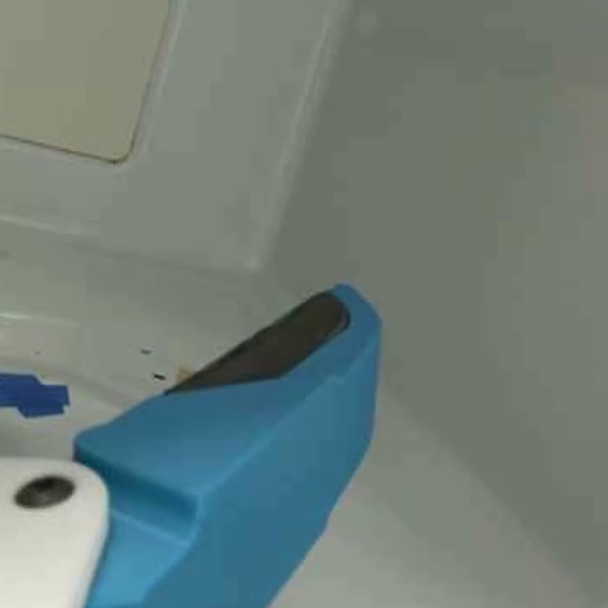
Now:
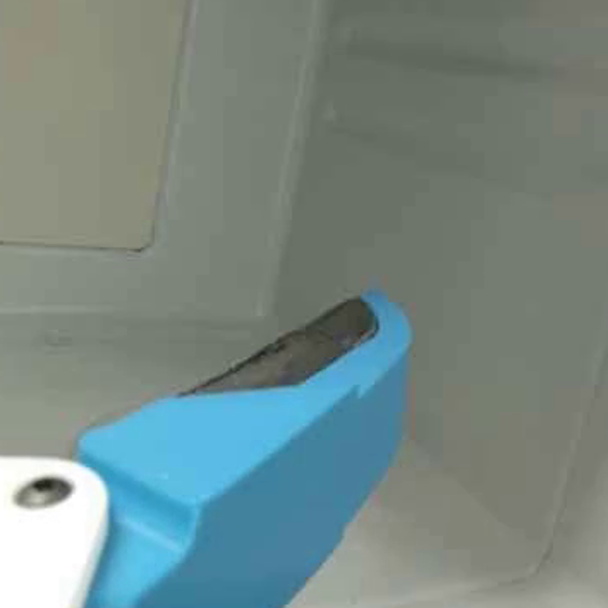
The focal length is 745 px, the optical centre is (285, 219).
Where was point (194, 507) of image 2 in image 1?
moved
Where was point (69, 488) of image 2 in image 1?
on the gripper
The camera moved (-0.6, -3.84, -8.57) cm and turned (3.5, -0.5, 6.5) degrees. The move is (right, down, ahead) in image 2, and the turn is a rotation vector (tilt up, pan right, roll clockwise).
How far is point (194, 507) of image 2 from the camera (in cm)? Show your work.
Match in image 1: it moved, so can't triangulate
Depth: about 6.8 cm
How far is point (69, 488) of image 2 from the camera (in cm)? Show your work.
Match in image 1: it moves with the camera, so can't triangulate
Depth: about 6.8 cm
